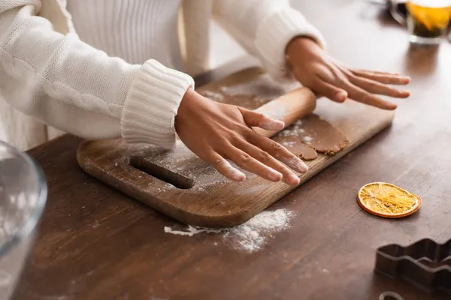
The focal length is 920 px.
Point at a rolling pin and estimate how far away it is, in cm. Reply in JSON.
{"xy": [288, 108], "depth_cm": 122.4}
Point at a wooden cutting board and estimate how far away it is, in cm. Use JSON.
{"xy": [199, 178], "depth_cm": 111.4}
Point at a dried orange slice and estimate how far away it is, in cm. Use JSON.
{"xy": [387, 200], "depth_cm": 109.3}
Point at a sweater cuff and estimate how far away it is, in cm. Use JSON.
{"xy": [153, 105], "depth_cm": 109.9}
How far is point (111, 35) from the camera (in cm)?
136.0
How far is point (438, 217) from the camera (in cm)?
106.8
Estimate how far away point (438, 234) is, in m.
1.041
